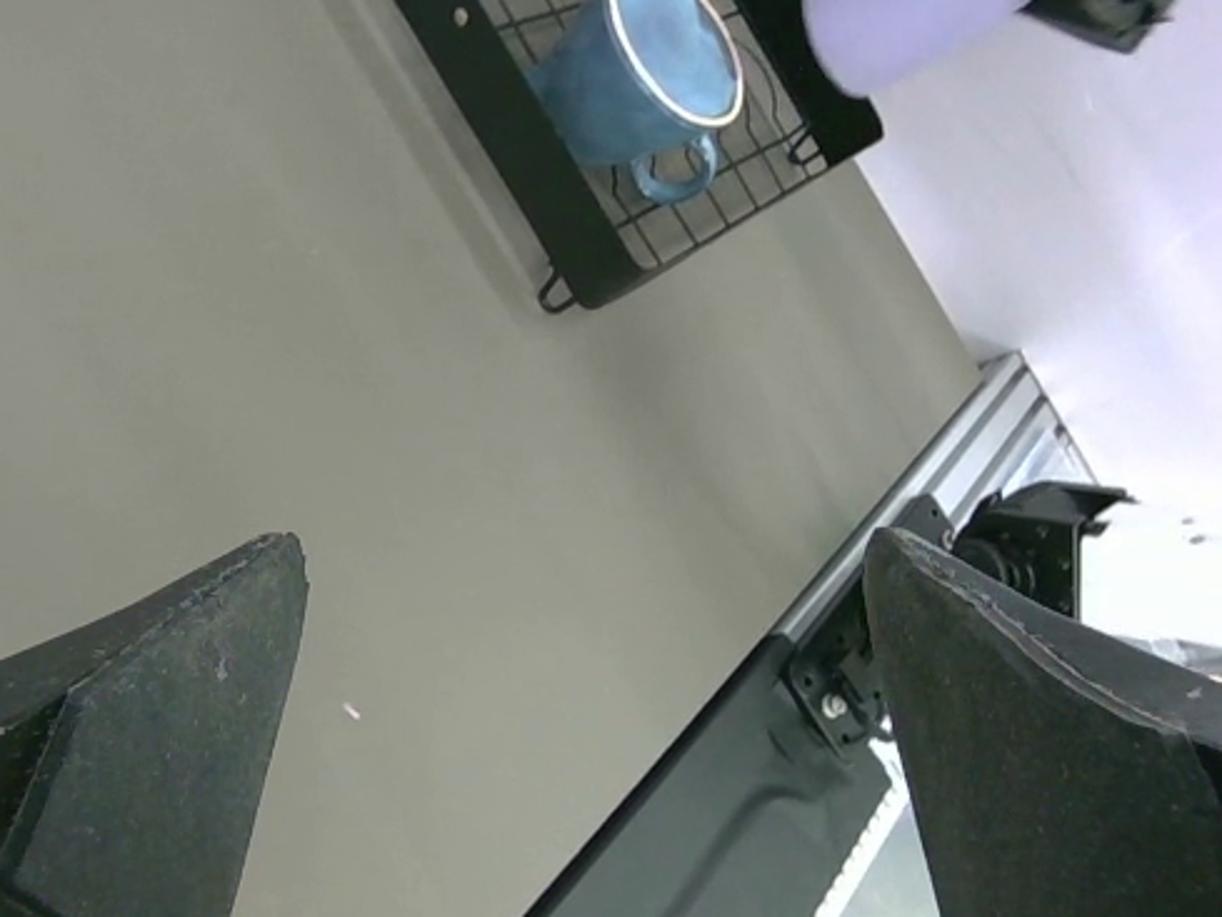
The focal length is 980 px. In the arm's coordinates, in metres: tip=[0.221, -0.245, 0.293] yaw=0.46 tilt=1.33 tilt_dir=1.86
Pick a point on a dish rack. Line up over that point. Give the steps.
Dish rack: pixel (476, 3)
Where the gripper would land: (166, 726)
Gap right in the image ≈ 0.073 m
Gap up in the image ≈ 0.333 m
Image right, in the arm's axes = (cos(yaw), sin(yaw)) = (cos(0.46), sin(0.46)) = (0.896, 0.444)
Image up, in the arm's axes = (-sin(yaw), cos(yaw)) = (-0.444, 0.896)
Move = gap right * image right + gap up * image up = 0.073 * (0.896, 0.444) + 0.333 * (-0.444, 0.896) = (-0.082, 0.331) m
Goal = tip + move = (0.221, -0.245) + (-0.082, 0.331) = (0.139, 0.086) m
Distance to move = sqrt((-0.082)^2 + 0.331^2) = 0.341 m
Lined up before the move (within 0.02 m)? 0.341 >= 0.02, so no
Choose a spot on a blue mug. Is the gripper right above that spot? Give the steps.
Blue mug: pixel (638, 83)
Where the gripper would land: (166, 726)
Gap right in the image ≈ 0.142 m
Gap up in the image ≈ 0.292 m
Image right, in the arm's axes = (cos(yaw), sin(yaw)) = (cos(0.46), sin(0.46)) = (0.896, 0.444)
Image up, in the arm's axes = (-sin(yaw), cos(yaw)) = (-0.444, 0.896)
Move = gap right * image right + gap up * image up = 0.142 * (0.896, 0.444) + 0.292 * (-0.444, 0.896) = (-0.002, 0.325) m
Goal = tip + move = (0.221, -0.245) + (-0.002, 0.325) = (0.219, 0.080) m
Distance to move = sqrt((-0.002)^2 + 0.325^2) = 0.325 m
Lined up (within 0.02 m)? 0.325 >= 0.02, so no
